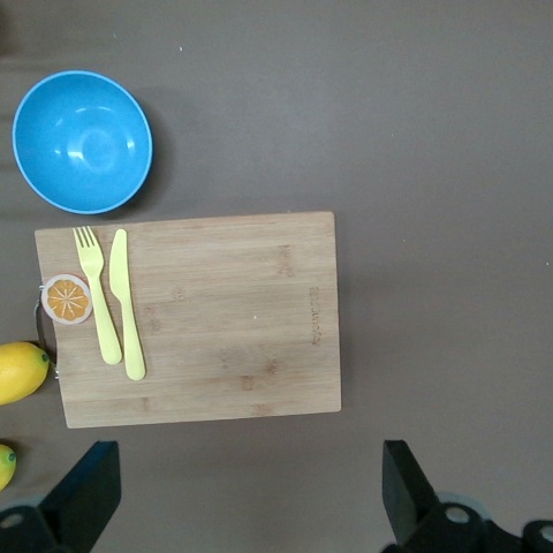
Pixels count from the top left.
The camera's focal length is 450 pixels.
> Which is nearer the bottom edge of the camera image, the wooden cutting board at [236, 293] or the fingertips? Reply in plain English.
The fingertips are nearer the bottom of the camera image than the wooden cutting board at [236, 293].
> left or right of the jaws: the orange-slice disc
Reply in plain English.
Looks like left.
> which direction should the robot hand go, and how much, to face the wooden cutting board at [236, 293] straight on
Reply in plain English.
Just 3.9 centimetres left and 1.9 centimetres up.
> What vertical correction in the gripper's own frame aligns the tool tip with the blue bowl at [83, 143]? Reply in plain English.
The up/down move of the end effector in its own frame that lines it up with the blue bowl at [83, 143] is 18.0 centimetres up.
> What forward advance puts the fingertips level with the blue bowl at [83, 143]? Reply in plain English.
It's 31.9 centimetres.
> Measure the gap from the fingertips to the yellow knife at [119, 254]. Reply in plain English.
37.7 centimetres, roughly.
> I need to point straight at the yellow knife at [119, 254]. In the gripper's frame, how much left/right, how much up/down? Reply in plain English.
It's 16.7 centimetres left and 6.4 centimetres up in the gripper's frame.
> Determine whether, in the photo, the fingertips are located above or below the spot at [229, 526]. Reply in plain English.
The fingertips appear above the spot at [229, 526] in the photo.
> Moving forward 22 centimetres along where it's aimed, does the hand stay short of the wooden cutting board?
Yes.
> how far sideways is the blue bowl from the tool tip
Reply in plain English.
Close to 19.7 centimetres left.
